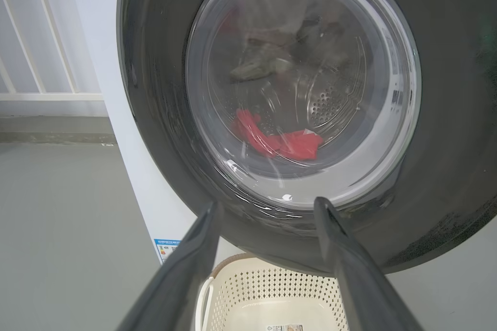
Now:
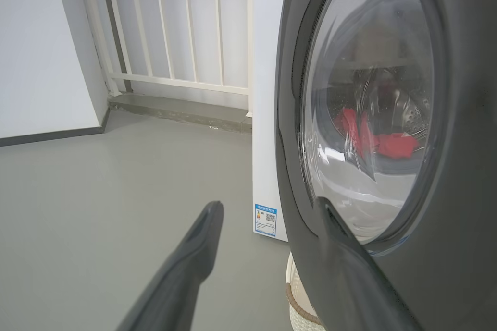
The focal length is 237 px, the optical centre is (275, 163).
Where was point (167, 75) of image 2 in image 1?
[35, 89]
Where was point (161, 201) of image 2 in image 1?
[36, 257]
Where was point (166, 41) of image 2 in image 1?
[24, 47]
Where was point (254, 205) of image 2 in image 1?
[155, 241]
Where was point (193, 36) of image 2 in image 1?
[60, 38]
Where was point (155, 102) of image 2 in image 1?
[25, 124]
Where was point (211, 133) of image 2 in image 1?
[105, 153]
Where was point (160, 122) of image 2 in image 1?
[36, 149]
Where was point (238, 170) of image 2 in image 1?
hidden
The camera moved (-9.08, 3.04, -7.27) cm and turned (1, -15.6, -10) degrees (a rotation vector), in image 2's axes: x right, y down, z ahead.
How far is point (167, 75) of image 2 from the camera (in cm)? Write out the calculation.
Match in image 1: (35, 89)
Lens distortion: too large to triangulate
Depth by eye ≈ 143.9 cm
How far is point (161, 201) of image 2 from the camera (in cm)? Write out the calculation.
Match in image 1: (36, 257)
Lens distortion: too large to triangulate
Depth by eye ≈ 81.8 cm
